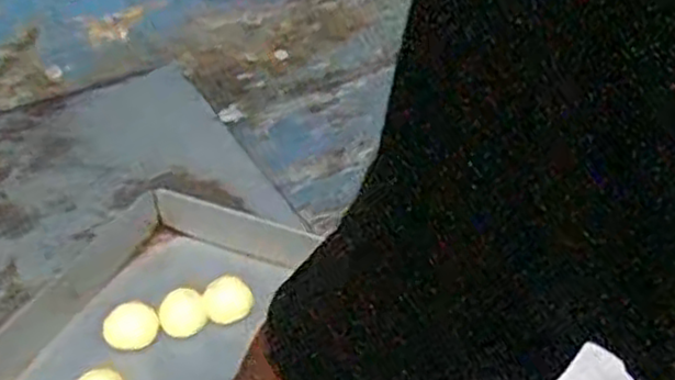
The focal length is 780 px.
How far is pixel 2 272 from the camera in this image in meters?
0.920

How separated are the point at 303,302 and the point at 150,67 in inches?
38.03

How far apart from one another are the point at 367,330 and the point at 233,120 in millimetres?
1075

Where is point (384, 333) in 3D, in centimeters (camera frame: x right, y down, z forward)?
(2.8, 8.6, 46.8)

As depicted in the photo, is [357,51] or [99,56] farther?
[357,51]

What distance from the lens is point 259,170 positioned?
157.6cm

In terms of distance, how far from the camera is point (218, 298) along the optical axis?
841 mm

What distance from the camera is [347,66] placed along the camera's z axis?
5.288 ft

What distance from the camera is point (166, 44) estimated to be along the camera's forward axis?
132.5 cm

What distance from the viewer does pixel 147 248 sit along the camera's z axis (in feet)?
3.007

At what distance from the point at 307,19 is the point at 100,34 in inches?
15.86

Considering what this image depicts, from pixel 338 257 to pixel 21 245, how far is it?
64.8 centimetres

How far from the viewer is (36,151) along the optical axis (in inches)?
46.63

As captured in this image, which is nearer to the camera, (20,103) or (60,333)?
(60,333)

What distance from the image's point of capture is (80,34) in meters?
1.259

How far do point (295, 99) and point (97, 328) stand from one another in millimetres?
817

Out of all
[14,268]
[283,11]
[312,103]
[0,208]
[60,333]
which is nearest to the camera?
[60,333]

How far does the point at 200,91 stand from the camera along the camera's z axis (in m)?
1.418

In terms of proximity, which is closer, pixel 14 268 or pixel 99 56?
pixel 14 268

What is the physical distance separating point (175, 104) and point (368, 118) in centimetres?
46.9

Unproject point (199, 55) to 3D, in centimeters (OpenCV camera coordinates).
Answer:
(-24.3, -23.6, 138.0)

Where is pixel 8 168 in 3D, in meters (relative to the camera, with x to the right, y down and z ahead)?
(-0.465, -0.030, 1.113)

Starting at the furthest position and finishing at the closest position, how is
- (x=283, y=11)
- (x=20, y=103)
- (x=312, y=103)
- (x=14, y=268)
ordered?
1. (x=312, y=103)
2. (x=283, y=11)
3. (x=20, y=103)
4. (x=14, y=268)
